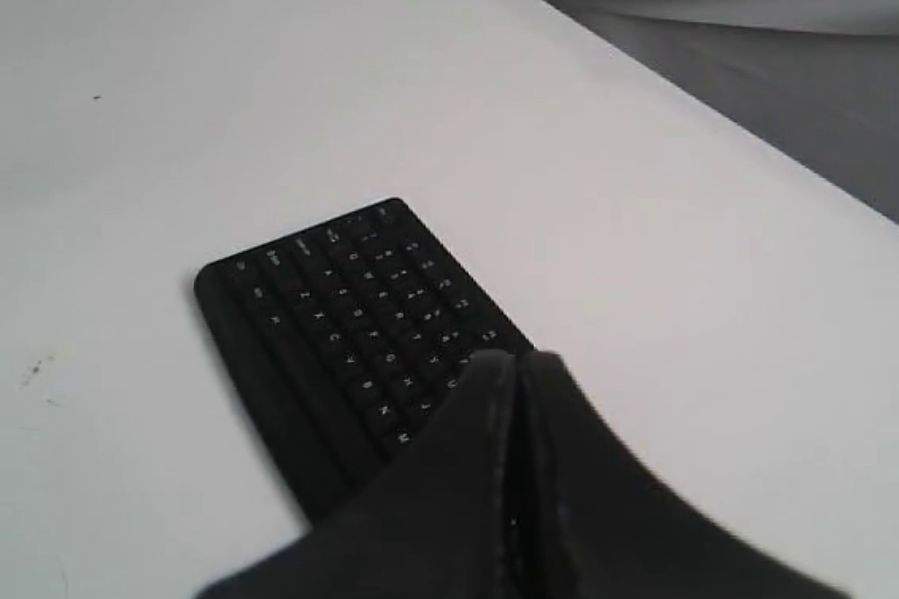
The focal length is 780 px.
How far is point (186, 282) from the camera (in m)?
0.477
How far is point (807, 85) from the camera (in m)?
0.753
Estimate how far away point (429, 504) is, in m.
0.073
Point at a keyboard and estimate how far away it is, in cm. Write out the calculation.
Location: (342, 307)
Opposite edges: (244, 408), (444, 247)
Size in the image = √((444 − 244)² + (408 − 247)²) = 257 px
Physical size ≈ 15.2 cm
Distance from the camera = focal length × physical size ÷ size in the image = 780 × 15.2 ÷ 257 = 46.1 cm
